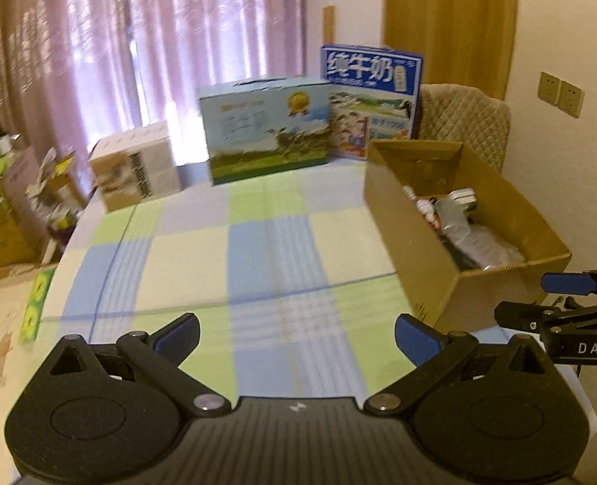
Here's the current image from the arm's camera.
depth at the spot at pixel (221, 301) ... 40.4cm.
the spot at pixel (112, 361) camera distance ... 7.7cm.
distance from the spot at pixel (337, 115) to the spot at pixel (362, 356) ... 53.8cm.
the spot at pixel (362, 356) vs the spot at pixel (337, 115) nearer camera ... The spot at pixel (362, 356).
